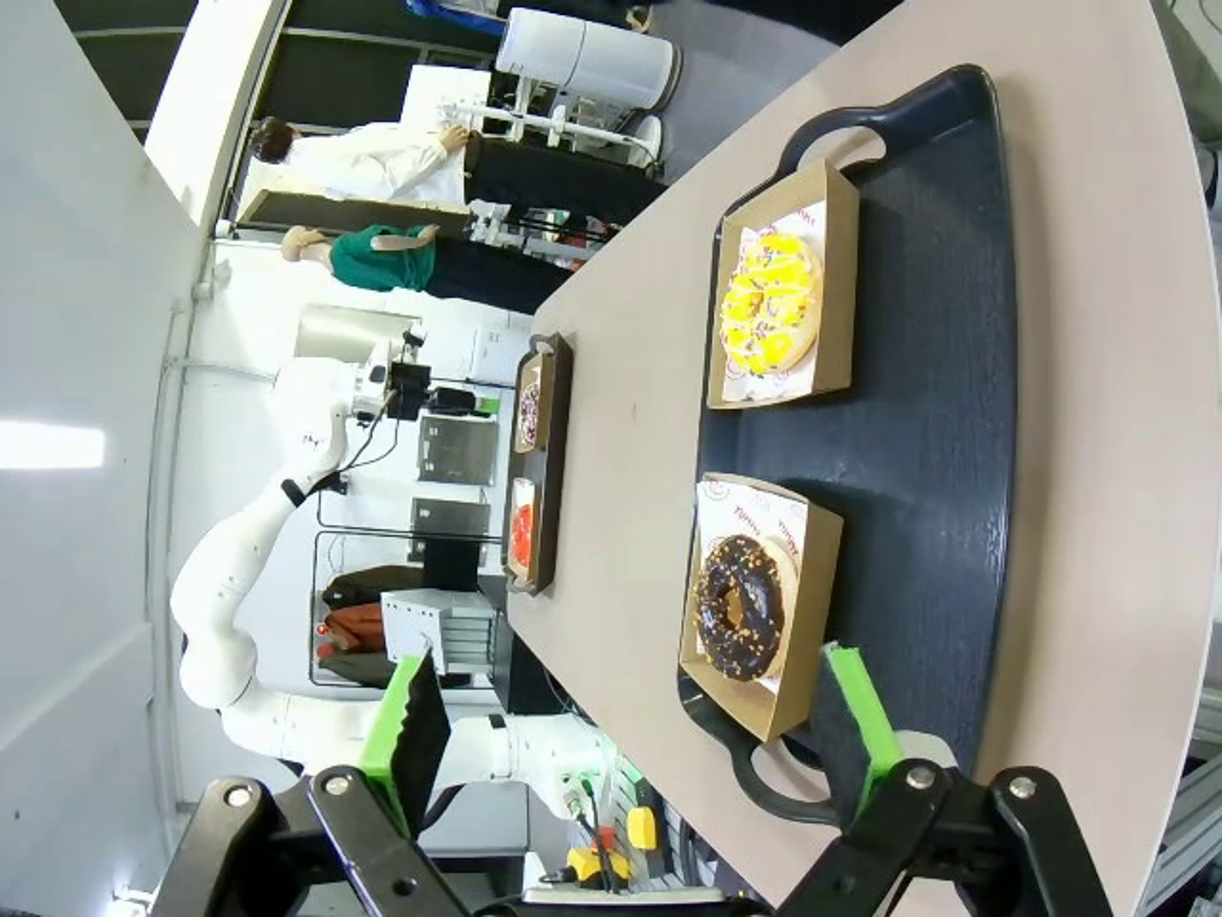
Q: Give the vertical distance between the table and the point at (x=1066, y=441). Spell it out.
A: Zero centimetres
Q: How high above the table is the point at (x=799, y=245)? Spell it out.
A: Four centimetres
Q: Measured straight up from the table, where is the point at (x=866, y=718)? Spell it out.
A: Eighteen centimetres
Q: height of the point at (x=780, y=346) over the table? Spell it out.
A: Four centimetres
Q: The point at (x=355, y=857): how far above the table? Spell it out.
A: Twenty-six centimetres
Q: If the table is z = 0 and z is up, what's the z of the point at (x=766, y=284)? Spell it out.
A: Four centimetres
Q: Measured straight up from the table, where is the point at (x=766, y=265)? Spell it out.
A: Four centimetres
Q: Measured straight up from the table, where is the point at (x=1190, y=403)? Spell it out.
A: Zero centimetres
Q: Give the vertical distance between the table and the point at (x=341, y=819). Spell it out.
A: Twenty-seven centimetres
